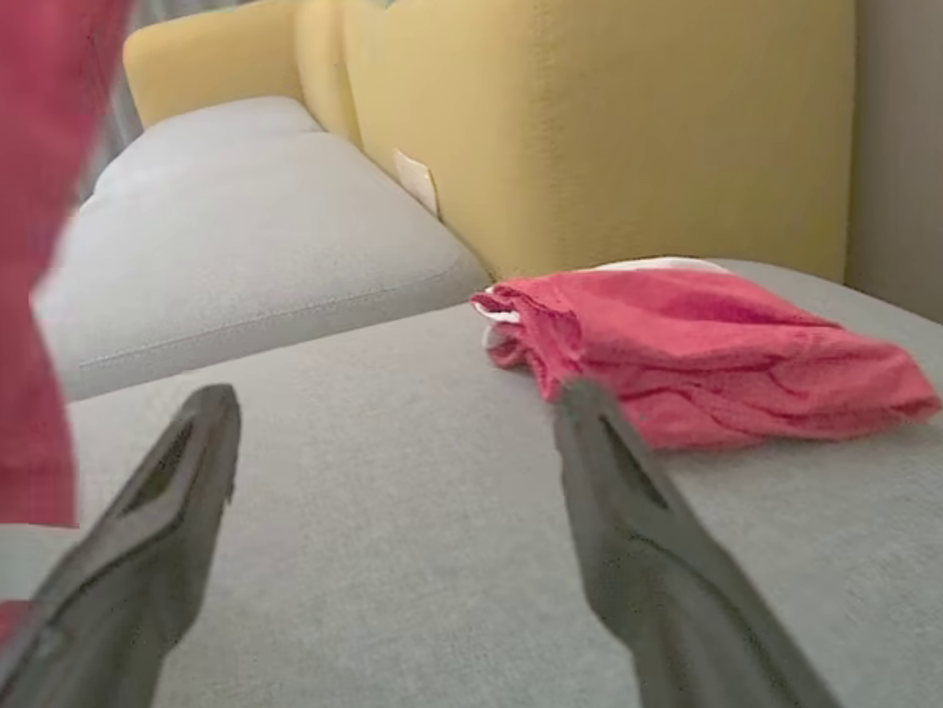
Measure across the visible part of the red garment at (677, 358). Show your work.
True size ≈ 19.0 cm
Edges: (493, 358), (911, 358)
Apparent size = 911 - 493 = 418 px
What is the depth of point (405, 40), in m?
1.02
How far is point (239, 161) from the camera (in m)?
1.39
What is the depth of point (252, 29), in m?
2.81
